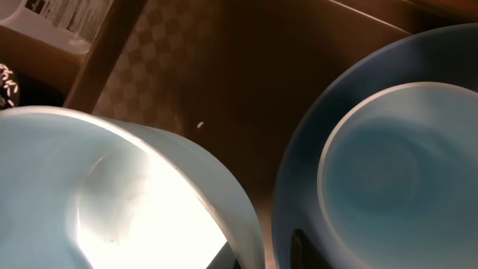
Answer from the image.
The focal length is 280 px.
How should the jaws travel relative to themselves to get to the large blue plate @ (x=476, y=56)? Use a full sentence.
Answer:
Your fingertips get to the large blue plate @ (x=476, y=56) if you move the hand 4.4 in to the right, 2.2 in up and 3.2 in forward.
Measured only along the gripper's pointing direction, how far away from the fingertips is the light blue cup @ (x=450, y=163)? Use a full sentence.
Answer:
The approach depth from the fingertips to the light blue cup @ (x=450, y=163) is about 2.2 in.
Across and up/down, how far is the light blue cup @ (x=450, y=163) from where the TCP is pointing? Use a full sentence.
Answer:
To center the light blue cup @ (x=450, y=163) on the tool axis, the gripper moves 3.8 in to the right and 0.3 in up.
